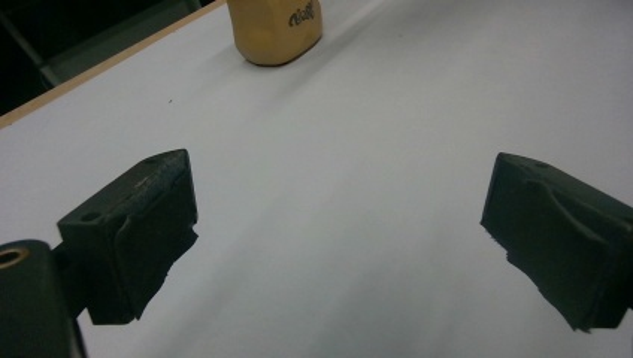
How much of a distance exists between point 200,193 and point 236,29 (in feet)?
0.530

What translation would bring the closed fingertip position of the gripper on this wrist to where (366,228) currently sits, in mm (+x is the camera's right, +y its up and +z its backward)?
(14, -22, -46)

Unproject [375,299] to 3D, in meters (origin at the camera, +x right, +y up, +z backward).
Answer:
(0.024, -0.049, -0.133)

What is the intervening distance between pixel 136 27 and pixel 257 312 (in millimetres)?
1782

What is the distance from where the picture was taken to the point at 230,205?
0.186m

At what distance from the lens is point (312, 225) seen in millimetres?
165

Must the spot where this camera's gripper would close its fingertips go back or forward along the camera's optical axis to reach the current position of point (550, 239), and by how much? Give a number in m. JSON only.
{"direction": "back", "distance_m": 0.039}

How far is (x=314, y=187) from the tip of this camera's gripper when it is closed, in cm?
7.2

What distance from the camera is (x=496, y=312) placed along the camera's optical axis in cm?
12.1

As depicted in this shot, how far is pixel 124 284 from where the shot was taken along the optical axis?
0.066 metres

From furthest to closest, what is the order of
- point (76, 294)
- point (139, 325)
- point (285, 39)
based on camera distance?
point (285, 39) > point (139, 325) > point (76, 294)

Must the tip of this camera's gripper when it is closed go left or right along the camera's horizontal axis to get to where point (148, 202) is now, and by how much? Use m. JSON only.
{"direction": "left", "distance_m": 0.048}

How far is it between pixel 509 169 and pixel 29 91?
67.76 inches

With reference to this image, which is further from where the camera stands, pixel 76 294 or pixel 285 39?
pixel 285 39

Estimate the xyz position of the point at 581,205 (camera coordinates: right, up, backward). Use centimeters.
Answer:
(5.4, -0.5, -6.6)

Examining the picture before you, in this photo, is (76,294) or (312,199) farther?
(312,199)

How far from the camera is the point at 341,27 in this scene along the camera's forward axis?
12.71 inches

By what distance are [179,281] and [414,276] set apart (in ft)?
0.360

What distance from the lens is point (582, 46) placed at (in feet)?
0.741

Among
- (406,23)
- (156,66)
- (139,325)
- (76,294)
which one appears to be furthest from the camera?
(156,66)

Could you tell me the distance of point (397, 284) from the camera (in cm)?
13.6

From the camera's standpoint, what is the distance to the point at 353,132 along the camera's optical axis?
20.9 centimetres

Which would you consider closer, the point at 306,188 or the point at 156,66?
the point at 306,188

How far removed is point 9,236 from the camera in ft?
0.663

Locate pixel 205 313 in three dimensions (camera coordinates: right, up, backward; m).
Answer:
(-0.049, -0.060, -0.143)

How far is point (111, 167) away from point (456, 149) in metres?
0.233

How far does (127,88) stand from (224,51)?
10.4 centimetres
